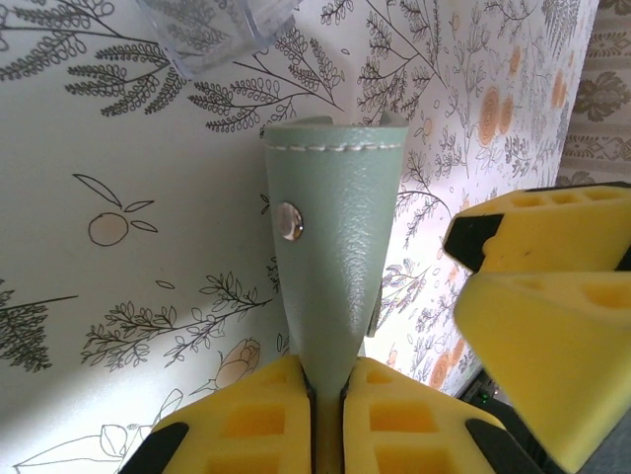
the spot at pixel (447, 83) or the card holder at pixel (333, 247) in front = card holder at pixel (333, 247)
the spot at pixel (369, 87) distance from viewpoint (cm) = 15.0
additional distance the spot at pixel (529, 114) beyond the spot at pixel (235, 387) (cm) = 27.4
depth reading for the spot at pixel (343, 120) (cm) = 14.3
the spot at pixel (610, 258) or the spot at pixel (532, 438) nearer camera = spot at pixel (610, 258)
